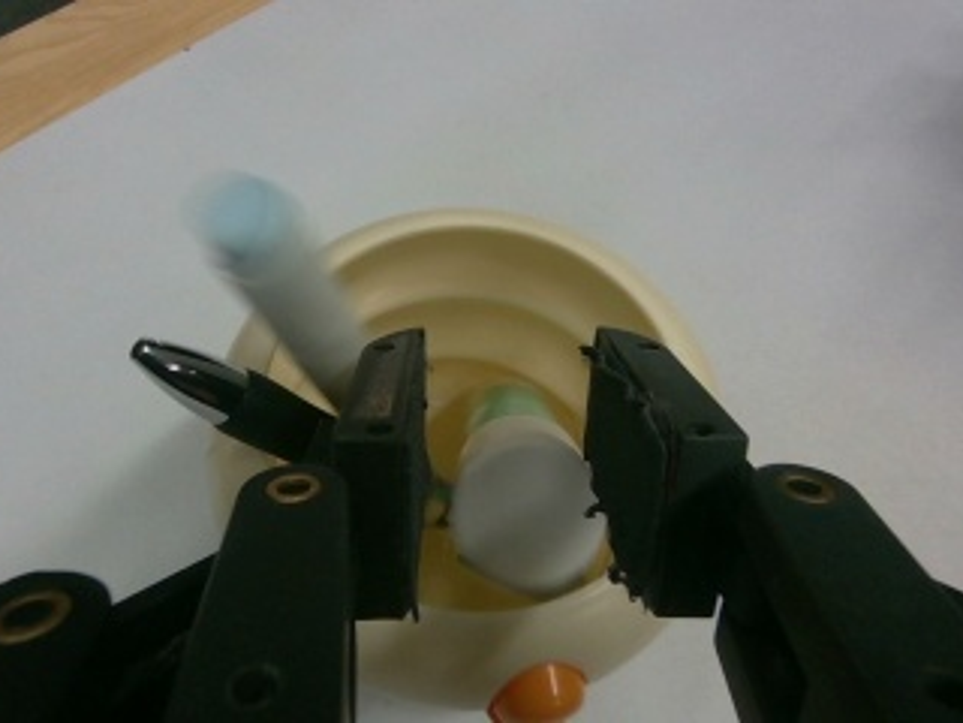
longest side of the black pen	2.9 cm.
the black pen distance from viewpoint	10.3 cm.
